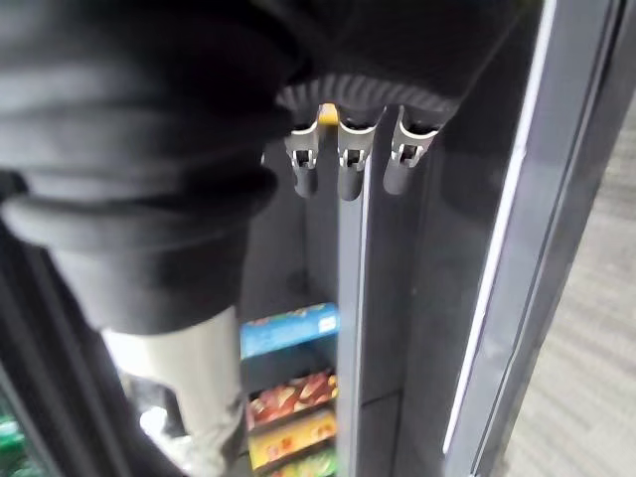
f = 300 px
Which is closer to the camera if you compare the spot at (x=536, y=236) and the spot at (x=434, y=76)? The spot at (x=434, y=76)
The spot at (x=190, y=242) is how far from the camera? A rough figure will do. 2 inches
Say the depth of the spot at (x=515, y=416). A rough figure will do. 32 inches
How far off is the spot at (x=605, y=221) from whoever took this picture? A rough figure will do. 22 inches
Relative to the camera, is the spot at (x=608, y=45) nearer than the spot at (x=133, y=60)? No
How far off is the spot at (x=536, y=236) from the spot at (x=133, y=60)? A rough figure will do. 27 inches
